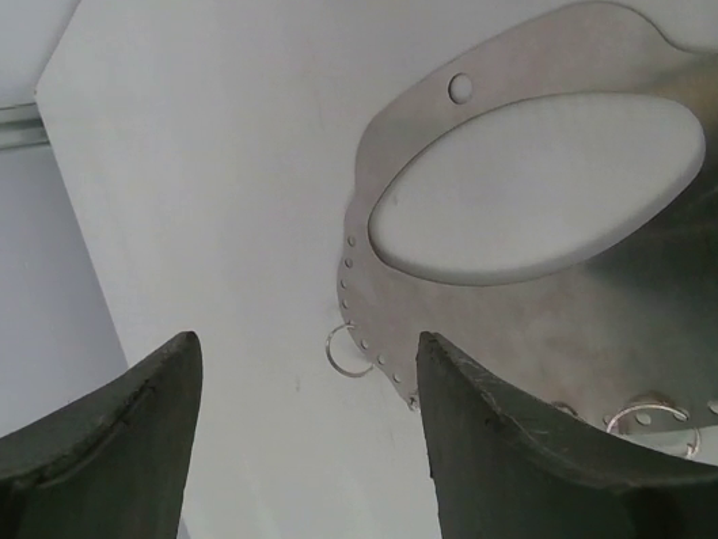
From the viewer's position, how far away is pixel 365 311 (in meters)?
0.237

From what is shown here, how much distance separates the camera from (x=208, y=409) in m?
0.380

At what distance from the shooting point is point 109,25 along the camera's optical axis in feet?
1.060

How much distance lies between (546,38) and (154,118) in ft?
0.758

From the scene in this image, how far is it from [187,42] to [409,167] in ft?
0.468

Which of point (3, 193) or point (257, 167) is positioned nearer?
point (257, 167)

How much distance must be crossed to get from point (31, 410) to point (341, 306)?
1.182ft

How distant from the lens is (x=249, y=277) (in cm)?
29.5

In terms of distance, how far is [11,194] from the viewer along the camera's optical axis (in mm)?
479

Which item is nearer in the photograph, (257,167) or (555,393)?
(555,393)

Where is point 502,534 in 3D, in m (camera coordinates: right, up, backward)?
(0.020, -0.037, -0.084)

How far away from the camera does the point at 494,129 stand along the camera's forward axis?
0.572 feet

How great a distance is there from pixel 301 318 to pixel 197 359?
0.136 meters

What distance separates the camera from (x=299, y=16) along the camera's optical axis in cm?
21.6

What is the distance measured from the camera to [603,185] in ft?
0.515

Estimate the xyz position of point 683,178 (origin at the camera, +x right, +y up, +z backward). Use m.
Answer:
(0.076, 0.021, -0.143)

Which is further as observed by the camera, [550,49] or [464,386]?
[550,49]

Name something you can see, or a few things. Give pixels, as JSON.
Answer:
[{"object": "flat matte-steel keyring", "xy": [550, 311]}]
